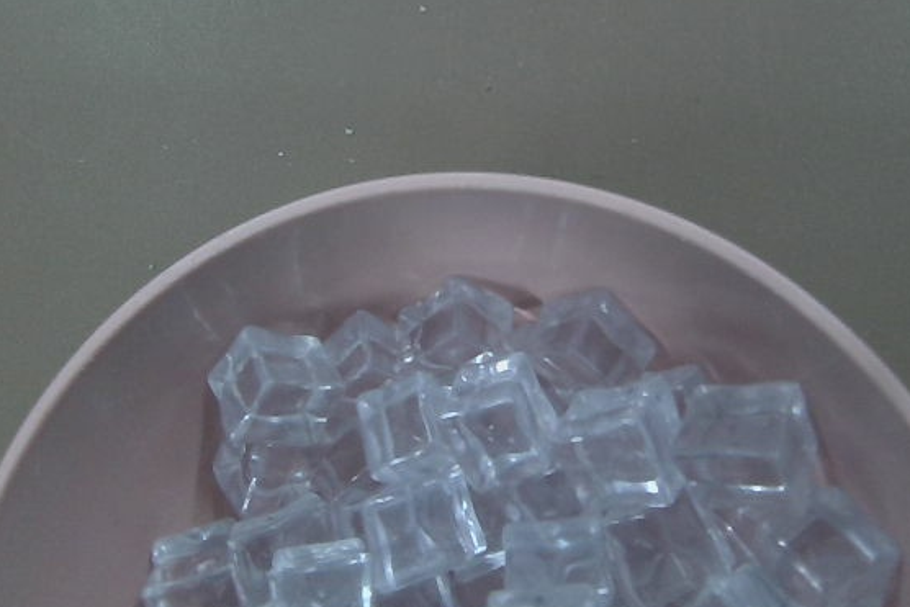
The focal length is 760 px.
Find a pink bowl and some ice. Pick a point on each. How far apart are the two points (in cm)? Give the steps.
Pink bowl: pixel (103, 473), depth ~ 17.3 cm
Ice: pixel (318, 580), depth ~ 17.3 cm
Difference across the image ~ 5.5 cm
Depth difference = 17.3 - 17.3 = 0.0 cm
Straight-line distance = sqrt(difference across the image**2 + depth difference**2) = sqrt(5.5**2 + 0.0**2) = 5.5 cm
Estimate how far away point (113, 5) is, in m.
0.281
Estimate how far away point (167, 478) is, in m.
0.192
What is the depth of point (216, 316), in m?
0.171
